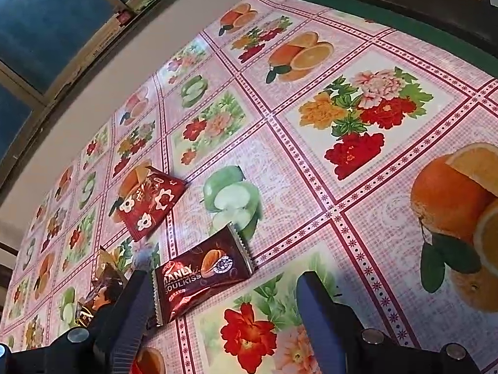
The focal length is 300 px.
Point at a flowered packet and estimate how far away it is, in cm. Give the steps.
Pixel: (150, 205)
Endpoints: (127, 229), (171, 176)
Span in pixels = √((171 − 127)² + (229 − 176)²) = 69 px
True span ≈ 6.7 cm
Distance = focal length × true span ÷ span in pixels = 300 × 6.7 ÷ 69 = 29.1 cm
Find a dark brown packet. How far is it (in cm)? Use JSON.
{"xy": [201, 281], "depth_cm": 18.9}
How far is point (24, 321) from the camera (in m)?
0.40
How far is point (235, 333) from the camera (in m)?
0.17
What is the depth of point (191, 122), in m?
0.35
